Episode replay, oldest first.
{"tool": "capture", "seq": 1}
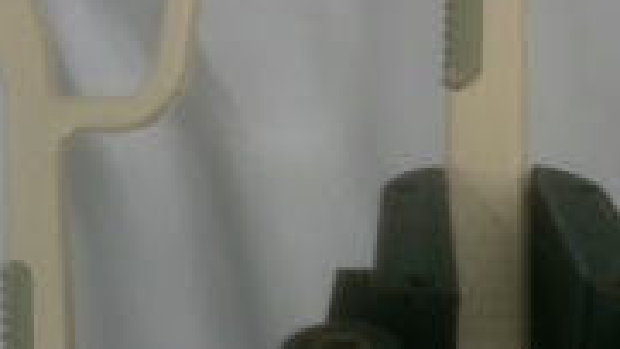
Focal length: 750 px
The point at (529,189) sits 0.09 meters from the camera.
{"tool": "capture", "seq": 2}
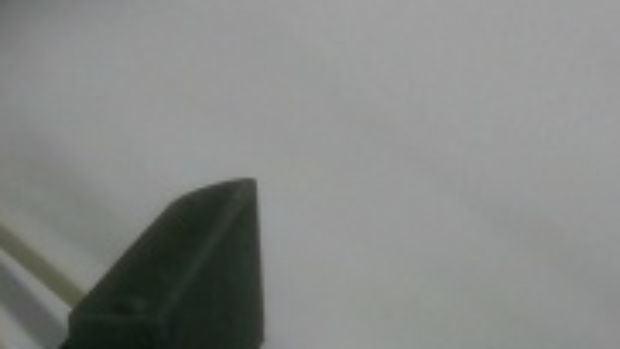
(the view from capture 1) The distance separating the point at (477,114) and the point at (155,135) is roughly 0.10 meters.
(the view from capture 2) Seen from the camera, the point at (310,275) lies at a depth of 0.28 meters.
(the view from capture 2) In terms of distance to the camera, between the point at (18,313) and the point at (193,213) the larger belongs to the point at (18,313).
